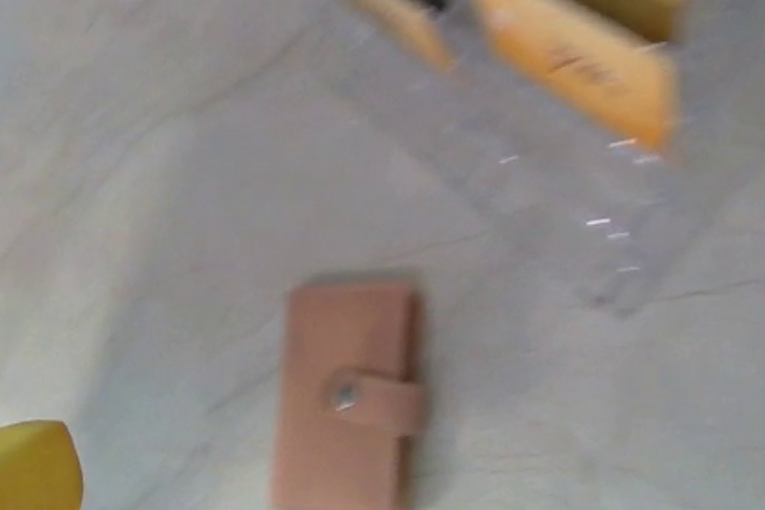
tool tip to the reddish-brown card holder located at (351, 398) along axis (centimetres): 17.7
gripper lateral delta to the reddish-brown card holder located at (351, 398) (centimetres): 3.2 left
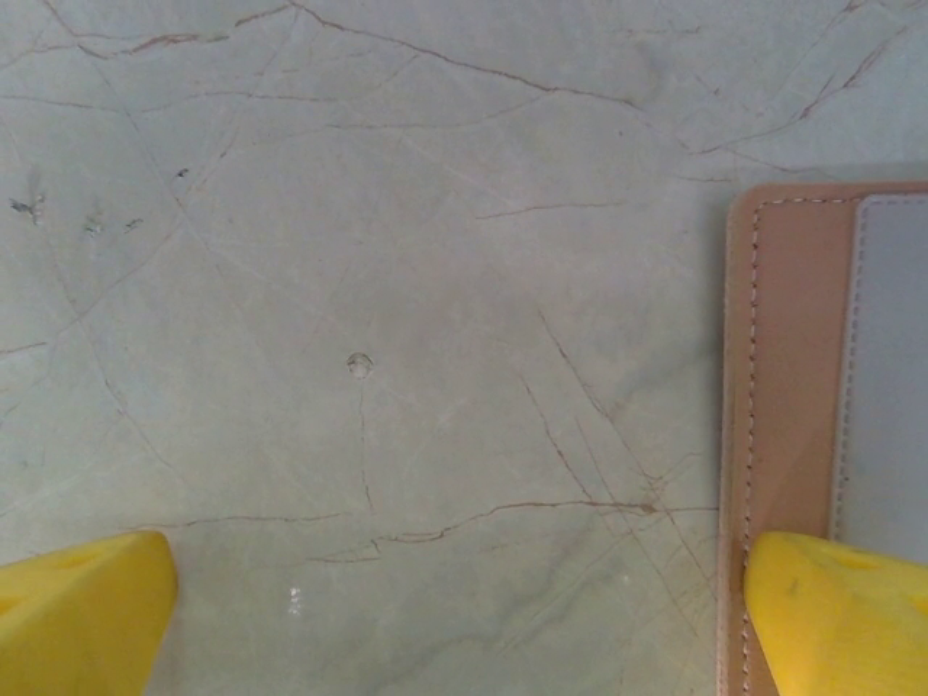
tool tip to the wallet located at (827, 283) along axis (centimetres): 2.0
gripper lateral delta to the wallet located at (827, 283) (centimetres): 6.0 right
